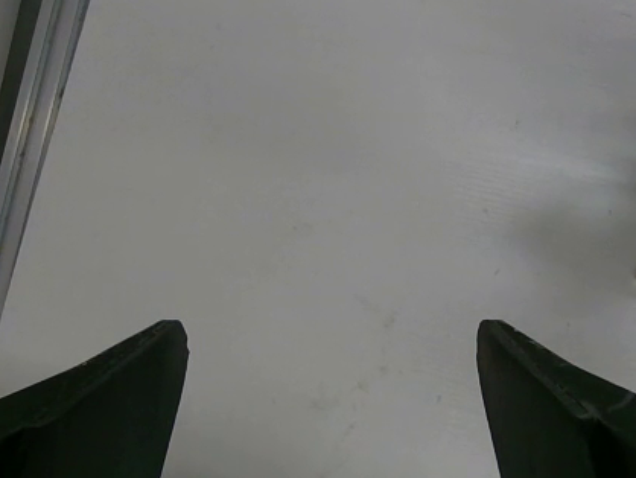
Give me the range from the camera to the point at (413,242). Roughly 0.428 metres.
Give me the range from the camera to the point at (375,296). Roughly 0.426 metres.
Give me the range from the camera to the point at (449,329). Roughly 0.418 metres.
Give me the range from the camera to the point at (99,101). Roughly 0.460 metres.
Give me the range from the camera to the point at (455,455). Roughly 0.408 metres.
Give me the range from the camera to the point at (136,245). Roughly 0.445 metres.
